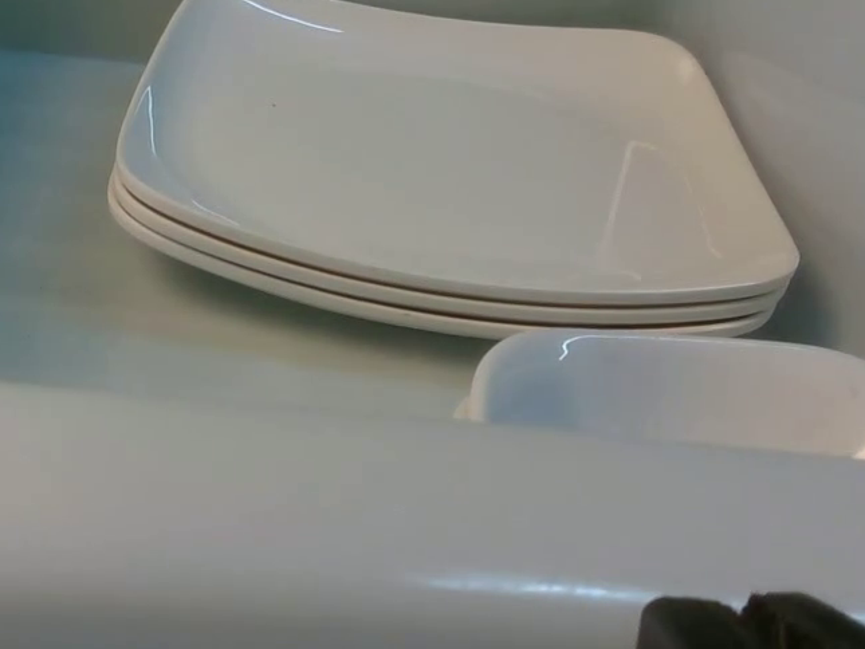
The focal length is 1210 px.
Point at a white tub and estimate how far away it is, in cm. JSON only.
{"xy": [221, 604], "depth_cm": 12.2}
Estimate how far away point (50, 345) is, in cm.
39.0
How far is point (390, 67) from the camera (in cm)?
53.7
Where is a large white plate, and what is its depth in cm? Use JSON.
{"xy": [490, 161], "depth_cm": 48.5}
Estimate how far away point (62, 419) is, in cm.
13.4
